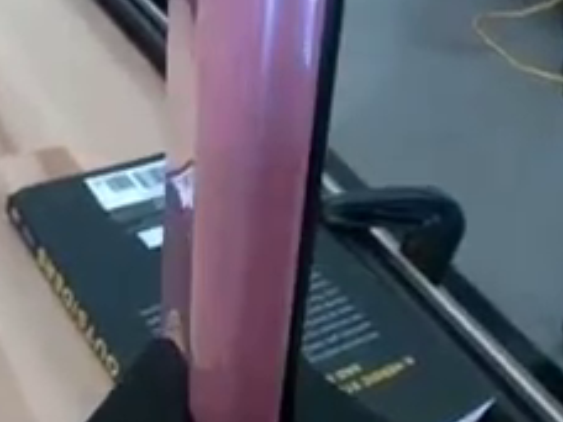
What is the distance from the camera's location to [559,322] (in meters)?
1.80

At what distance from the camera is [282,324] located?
2.90 inches

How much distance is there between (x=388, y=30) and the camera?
2.68m

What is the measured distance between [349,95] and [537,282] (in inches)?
29.52

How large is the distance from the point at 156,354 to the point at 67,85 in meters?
0.45

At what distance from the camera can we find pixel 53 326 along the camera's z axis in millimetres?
360

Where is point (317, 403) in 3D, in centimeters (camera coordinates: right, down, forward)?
(0.3, 2.0, 8.5)

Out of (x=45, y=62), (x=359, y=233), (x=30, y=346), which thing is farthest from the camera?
(x=45, y=62)

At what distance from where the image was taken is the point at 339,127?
2177mm

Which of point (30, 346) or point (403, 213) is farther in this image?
point (403, 213)

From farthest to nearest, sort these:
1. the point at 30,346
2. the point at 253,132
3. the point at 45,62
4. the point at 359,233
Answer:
the point at 45,62 → the point at 359,233 → the point at 30,346 → the point at 253,132

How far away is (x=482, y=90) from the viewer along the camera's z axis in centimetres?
252.7

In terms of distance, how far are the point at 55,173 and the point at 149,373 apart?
1.227ft

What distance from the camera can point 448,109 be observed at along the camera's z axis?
2.39 m

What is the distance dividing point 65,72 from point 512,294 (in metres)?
1.48

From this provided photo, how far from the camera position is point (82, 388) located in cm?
33.9

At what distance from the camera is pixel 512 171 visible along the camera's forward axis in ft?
7.27

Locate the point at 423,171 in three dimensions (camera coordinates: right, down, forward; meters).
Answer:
(0.344, -0.097, 2.117)

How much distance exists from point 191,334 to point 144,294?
0.30 m

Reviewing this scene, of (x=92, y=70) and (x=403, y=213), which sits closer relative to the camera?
(x=403, y=213)

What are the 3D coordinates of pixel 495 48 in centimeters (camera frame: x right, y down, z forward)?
(66.8, -52.2, 275.6)

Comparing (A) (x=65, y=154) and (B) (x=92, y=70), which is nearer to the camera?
(A) (x=65, y=154)

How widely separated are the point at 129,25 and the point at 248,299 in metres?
0.54
